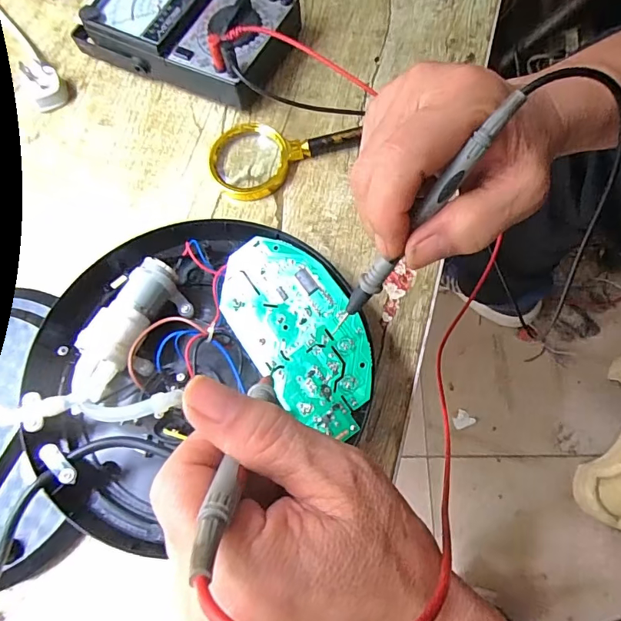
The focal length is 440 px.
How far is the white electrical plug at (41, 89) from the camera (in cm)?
40.4
